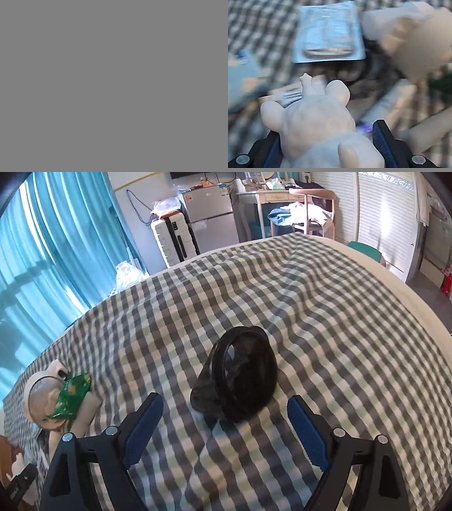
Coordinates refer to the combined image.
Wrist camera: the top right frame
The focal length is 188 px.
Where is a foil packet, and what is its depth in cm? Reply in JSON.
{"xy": [327, 33], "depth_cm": 20.2}
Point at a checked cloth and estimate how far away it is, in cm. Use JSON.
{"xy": [263, 0], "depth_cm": 23.9}
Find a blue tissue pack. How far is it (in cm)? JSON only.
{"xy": [229, 92], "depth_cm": 16.0}
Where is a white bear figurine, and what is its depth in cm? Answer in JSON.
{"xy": [325, 141], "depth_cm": 8.2}
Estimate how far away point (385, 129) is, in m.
0.099
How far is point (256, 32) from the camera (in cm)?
21.9
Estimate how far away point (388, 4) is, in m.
0.242
